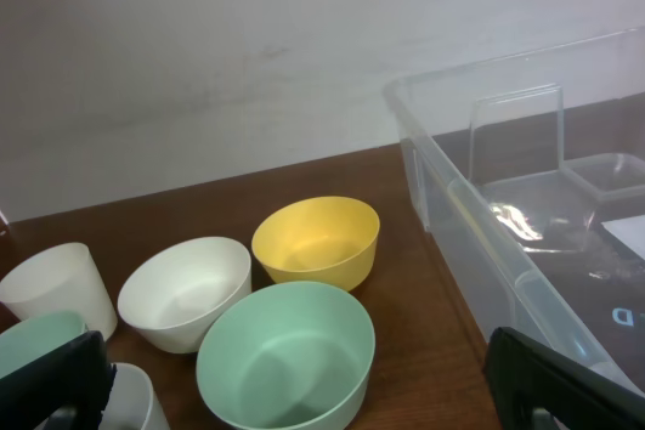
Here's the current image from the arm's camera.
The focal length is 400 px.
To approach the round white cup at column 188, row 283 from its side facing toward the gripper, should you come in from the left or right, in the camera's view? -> right
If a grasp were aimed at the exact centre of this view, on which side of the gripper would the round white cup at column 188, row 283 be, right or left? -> left
